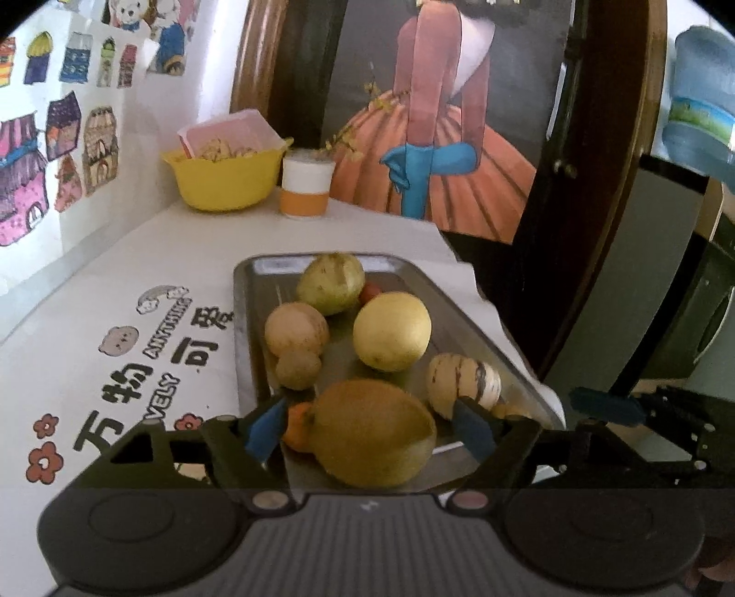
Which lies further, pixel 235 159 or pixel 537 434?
pixel 235 159

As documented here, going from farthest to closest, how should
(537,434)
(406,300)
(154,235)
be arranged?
(154,235), (406,300), (537,434)

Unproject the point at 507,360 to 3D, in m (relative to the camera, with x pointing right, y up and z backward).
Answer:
(0.112, -0.034, -0.261)

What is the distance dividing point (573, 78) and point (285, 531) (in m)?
1.112

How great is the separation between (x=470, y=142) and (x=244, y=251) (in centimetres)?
68.3

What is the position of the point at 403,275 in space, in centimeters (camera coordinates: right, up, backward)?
(3.8, 4.9, -39.0)

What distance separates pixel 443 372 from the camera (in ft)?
0.675

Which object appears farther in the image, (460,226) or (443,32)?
(460,226)

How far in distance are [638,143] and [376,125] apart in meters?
0.669

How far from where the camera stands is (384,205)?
0.868m

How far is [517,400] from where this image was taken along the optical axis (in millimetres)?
234

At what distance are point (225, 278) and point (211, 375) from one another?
144 millimetres

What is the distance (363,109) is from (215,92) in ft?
1.203

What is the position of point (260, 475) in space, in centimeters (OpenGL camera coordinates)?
(-2.5, -3.6, -6.8)

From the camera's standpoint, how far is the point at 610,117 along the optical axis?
616mm

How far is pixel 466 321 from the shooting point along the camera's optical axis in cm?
30.2

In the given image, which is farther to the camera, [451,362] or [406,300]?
[406,300]

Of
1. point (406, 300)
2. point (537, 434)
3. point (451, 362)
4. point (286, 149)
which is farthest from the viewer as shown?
point (286, 149)

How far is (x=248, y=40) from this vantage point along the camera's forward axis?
0.439 metres

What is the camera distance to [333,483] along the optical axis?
0.550ft

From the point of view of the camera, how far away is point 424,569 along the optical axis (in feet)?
0.135

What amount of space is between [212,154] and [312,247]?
0.659 feet

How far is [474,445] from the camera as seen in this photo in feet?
0.363
